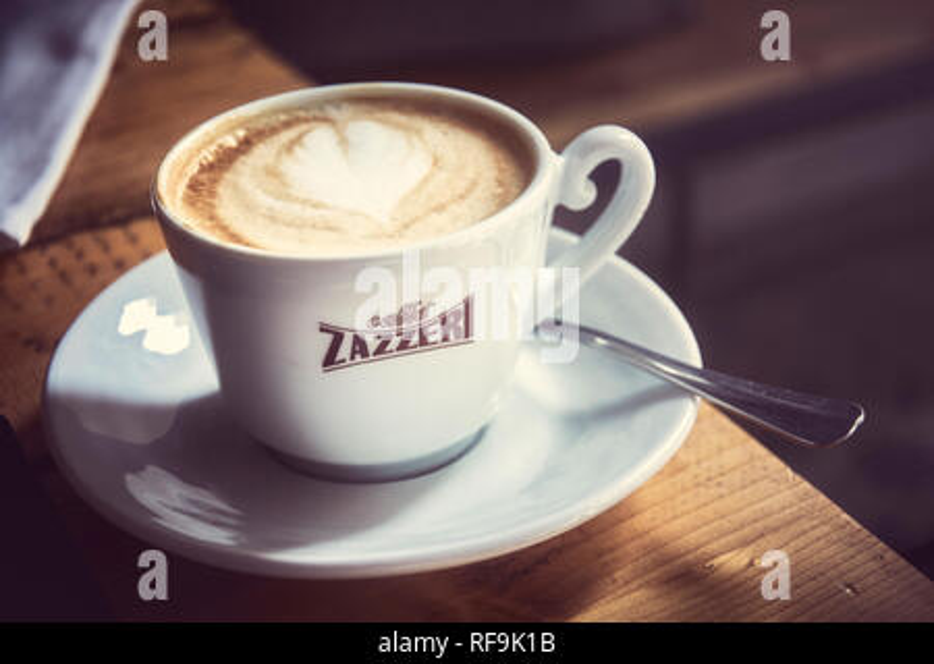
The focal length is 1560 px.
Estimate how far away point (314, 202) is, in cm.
36.7
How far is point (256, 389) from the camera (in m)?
0.359
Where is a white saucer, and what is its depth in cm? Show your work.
Location: (355, 530)
Endpoints: (50, 449), (679, 443)
Span in the image = sqrt((679 - 50)^2 + (449 - 443)^2) = 629 px
True span: about 14.6 cm
Depth = focal length * true span / span in the image = 1560 * 14.6 / 629 = 36.2 cm
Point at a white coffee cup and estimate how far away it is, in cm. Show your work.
Location: (326, 299)
Endpoints: (223, 395), (650, 167)
Span in the image = sqrt((650 - 223)^2 + (395 - 167)^2) = 484 px
True span: about 11.0 cm
Depth = focal length * true span / span in the image = 1560 * 11.0 / 484 = 35.5 cm
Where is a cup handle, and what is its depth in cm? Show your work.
Location: (619, 202)
Endpoints: (569, 293), (619, 127)
Span in the image = sqrt((619 - 569)^2 + (293 - 127)^2) = 173 px
True span: about 4.2 cm
Depth = focal length * true span / span in the image = 1560 * 4.2 / 173 = 37.9 cm
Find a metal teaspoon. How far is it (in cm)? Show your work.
Location: (735, 391)
Endpoints: (540, 324), (852, 432)
Span in the image = sqrt((852 - 540)^2 + (432 - 324)^2) = 330 px
True span: about 7.6 cm
Depth = focal length * true span / span in the image = 1560 * 7.6 / 330 = 35.9 cm
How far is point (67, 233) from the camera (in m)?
0.476
